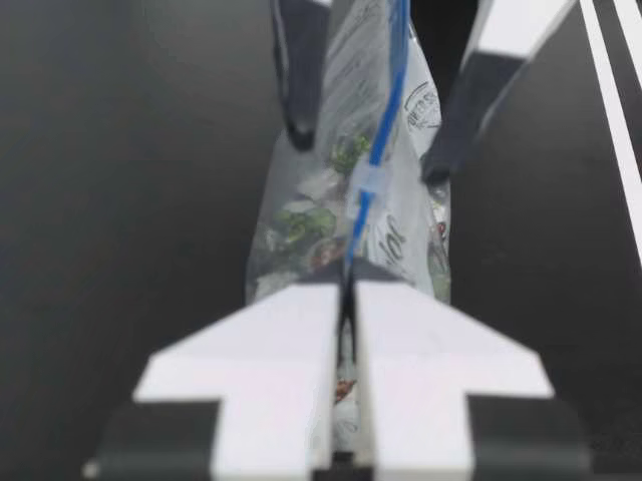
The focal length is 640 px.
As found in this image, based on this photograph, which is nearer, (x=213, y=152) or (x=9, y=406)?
(x=9, y=406)

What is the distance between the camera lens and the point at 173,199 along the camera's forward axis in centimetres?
30.1

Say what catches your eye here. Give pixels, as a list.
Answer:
- small white slider [367, 183]

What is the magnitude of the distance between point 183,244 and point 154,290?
1.01 inches

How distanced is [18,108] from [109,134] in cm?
5.1

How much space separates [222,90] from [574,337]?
216 millimetres

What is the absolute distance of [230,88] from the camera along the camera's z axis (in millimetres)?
346

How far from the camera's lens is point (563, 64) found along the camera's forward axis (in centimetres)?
37.5

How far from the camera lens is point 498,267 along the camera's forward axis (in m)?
0.297

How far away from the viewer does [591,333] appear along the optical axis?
27.9 centimetres

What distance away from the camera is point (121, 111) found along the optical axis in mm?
330

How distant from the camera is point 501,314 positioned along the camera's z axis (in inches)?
11.14

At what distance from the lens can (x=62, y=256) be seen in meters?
0.281

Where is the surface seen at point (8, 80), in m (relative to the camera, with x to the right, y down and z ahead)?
(-0.175, -0.083, 0.336)

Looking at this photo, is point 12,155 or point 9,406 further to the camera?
point 12,155

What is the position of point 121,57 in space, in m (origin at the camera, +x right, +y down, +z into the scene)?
(-0.120, -0.099, 0.352)

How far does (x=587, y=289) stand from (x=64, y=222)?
0.240 m
